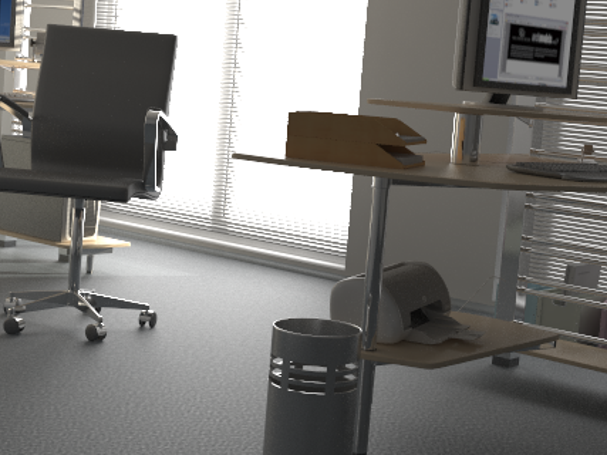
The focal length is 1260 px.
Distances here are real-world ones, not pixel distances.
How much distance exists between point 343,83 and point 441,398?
8.32ft

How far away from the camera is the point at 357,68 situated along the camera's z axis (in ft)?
19.1

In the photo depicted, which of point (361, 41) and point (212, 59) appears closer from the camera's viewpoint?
point (361, 41)

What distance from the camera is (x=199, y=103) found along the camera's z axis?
649 cm

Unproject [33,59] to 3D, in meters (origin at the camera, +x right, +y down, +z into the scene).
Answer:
(-1.19, -0.75, 5.61)

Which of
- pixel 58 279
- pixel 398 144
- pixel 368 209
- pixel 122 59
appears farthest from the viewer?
pixel 368 209

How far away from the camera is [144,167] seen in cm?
425

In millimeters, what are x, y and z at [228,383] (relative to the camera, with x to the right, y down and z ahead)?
(-226, 468, 3819)

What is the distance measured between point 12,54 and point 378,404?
10.1ft

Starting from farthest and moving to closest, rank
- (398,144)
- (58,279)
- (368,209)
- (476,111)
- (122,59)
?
(368,209), (58,279), (122,59), (476,111), (398,144)

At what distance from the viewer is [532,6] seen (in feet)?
12.2

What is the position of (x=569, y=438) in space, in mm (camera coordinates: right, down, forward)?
(739, 586, 3488)

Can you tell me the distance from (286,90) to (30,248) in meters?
1.46

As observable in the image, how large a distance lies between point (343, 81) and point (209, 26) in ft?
2.73

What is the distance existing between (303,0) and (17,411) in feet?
10.5

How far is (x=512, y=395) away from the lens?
3924 mm

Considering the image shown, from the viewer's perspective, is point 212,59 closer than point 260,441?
No

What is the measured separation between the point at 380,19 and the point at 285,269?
1.28m

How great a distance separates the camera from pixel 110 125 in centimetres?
455

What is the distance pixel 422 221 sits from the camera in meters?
5.55

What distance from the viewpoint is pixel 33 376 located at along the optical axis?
373cm

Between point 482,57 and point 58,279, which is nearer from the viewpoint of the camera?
point 482,57

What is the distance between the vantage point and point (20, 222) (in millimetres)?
5609
